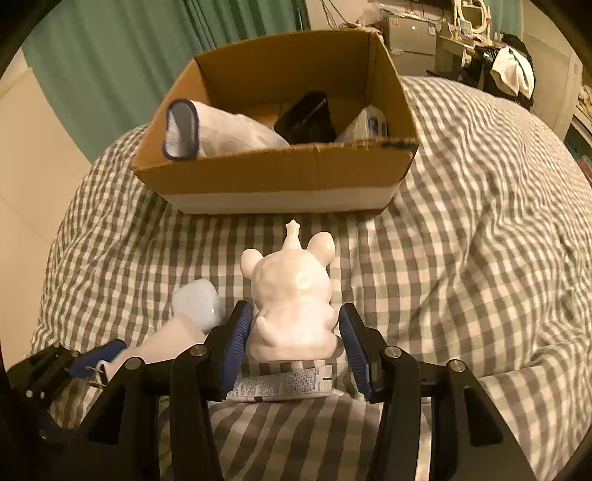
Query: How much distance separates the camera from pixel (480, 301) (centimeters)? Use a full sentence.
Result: In camera coordinates, pixel (480, 301) has a depth of 12.2 cm.
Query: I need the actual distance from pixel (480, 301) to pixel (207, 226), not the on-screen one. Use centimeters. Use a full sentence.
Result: The real-world distance between pixel (480, 301) and pixel (207, 226) is approximately 26.3 cm.
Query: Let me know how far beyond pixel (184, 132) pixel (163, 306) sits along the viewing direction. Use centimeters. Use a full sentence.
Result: Relative to pixel (184, 132), pixel (163, 306) is further back by 6.4 cm.
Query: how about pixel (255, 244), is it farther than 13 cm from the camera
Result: yes
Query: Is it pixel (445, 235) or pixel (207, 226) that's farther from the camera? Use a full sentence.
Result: Of the pair pixel (445, 235) and pixel (207, 226), the one farther out is pixel (207, 226).
